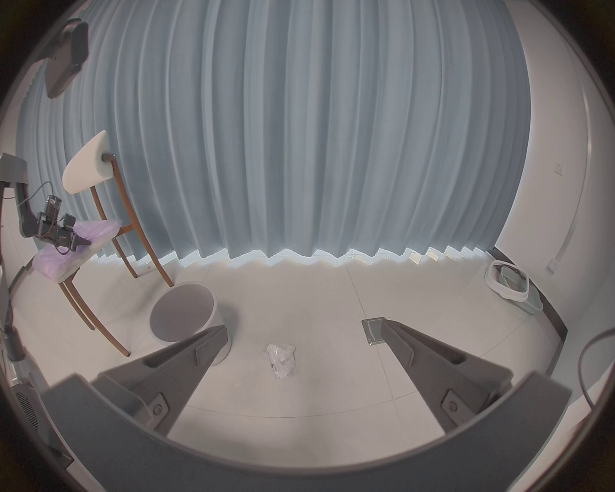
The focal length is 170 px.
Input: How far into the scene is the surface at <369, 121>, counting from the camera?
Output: ~22.5 inches
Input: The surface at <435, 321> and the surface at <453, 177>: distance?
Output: ~28.7 inches
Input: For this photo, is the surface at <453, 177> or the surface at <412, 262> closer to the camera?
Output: the surface at <453, 177>
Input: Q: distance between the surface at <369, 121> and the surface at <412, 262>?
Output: ~31.5 inches
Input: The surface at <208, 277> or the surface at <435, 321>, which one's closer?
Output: the surface at <435, 321>
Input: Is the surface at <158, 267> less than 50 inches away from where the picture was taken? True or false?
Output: true
